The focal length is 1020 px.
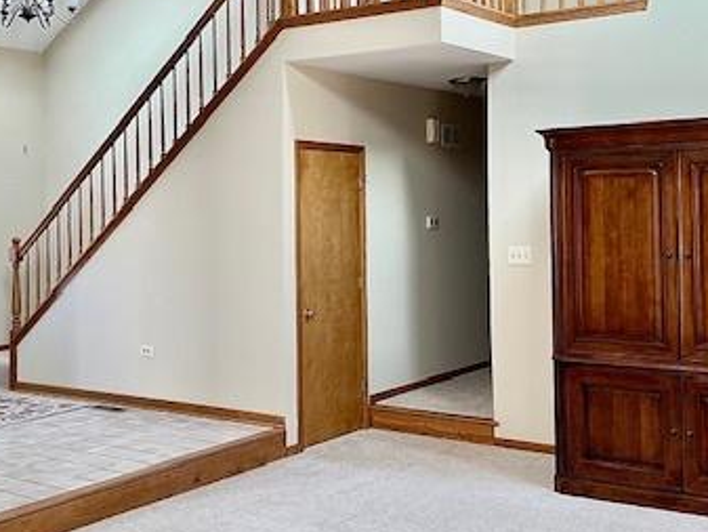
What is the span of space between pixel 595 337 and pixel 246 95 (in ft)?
8.92

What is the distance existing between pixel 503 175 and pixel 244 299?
6.14 feet

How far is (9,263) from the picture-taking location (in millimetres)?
9126

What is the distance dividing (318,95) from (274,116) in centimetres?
43

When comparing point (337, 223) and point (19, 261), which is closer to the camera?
point (337, 223)

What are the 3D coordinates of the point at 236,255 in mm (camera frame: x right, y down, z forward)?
(-787, -71, 6747)

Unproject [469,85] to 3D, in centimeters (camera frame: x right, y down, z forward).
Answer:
(91, -143, 805)

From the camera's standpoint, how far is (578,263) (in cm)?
566

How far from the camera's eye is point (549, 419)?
21.6 ft

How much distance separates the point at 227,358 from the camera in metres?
6.82

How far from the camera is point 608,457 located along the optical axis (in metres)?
5.63

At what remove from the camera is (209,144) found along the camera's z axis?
22.5 feet

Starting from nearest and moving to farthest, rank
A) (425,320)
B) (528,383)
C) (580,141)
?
(580,141) → (528,383) → (425,320)

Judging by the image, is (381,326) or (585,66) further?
(381,326)

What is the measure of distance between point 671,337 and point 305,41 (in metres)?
2.83

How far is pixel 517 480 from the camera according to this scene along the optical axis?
602 cm

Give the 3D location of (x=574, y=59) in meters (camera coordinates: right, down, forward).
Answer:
(1.36, -1.28, 6.37)

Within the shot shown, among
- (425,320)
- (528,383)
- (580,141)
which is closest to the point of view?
(580,141)

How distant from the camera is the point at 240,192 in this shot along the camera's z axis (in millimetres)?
6729

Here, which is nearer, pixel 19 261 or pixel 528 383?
pixel 528 383

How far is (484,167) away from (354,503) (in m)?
4.17

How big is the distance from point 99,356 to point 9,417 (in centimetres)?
83

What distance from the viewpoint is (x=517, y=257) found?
6620mm
